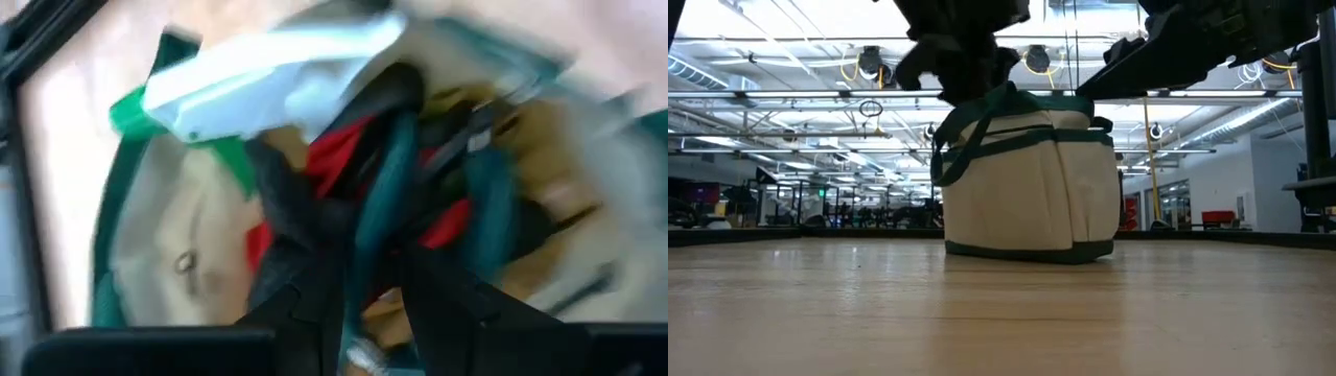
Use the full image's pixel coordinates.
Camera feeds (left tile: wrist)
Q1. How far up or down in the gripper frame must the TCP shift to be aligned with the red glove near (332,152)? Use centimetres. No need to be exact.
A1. 3 centimetres up

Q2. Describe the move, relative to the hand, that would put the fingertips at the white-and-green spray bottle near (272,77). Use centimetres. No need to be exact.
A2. 3 centimetres left, 5 centimetres up, 1 centimetre forward

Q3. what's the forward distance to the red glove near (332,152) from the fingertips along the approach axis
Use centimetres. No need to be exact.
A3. 2 centimetres

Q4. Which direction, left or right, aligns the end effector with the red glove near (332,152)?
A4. left

